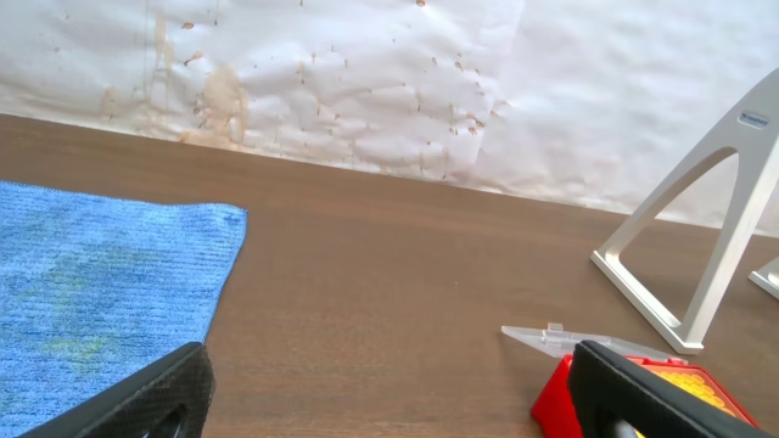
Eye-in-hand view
The separation between the fingertips and the stand leg at 727,248 measures 16.9 inches.
The TCP must translate sideways to align with the cloth at 99,280, by 9.3 inches left.
The approach-axis offset between the TCP and the cloth at 99,280 is 6.8 inches.
